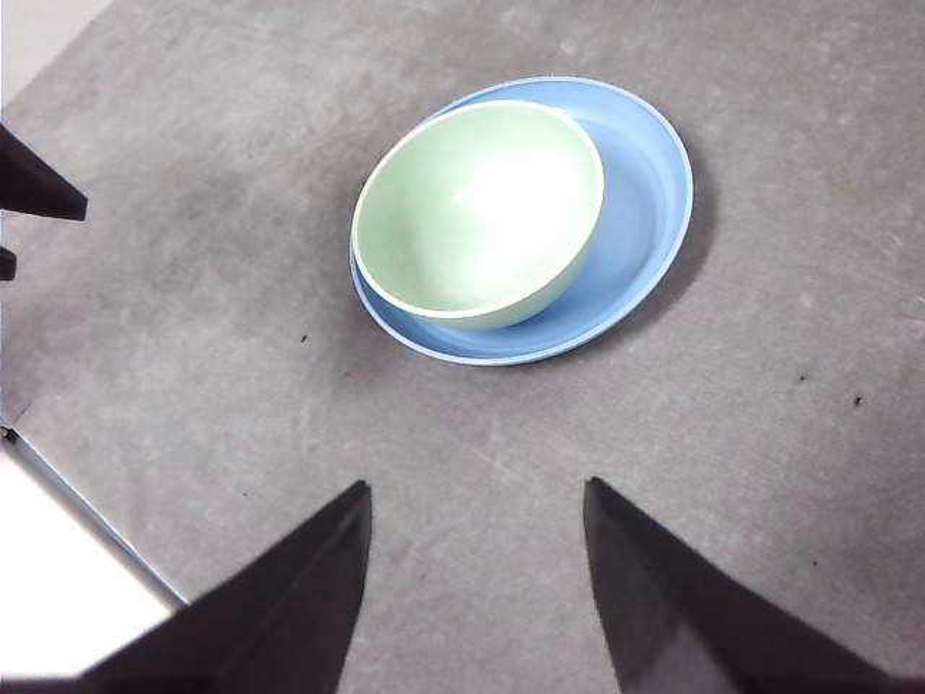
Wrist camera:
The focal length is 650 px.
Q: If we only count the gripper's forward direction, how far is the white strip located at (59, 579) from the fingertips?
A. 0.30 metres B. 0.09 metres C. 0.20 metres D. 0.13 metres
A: C
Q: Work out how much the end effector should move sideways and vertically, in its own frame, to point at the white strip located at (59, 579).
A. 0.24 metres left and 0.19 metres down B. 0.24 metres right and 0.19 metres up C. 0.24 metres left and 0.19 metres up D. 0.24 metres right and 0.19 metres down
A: A
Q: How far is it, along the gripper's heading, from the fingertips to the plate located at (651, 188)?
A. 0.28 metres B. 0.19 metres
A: A
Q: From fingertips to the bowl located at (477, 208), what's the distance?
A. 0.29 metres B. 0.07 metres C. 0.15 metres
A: A
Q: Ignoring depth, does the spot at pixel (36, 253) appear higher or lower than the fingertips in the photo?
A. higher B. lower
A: A
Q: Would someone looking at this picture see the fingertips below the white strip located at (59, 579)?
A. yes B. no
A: B
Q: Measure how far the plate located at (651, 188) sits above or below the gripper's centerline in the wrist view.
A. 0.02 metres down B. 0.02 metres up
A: B
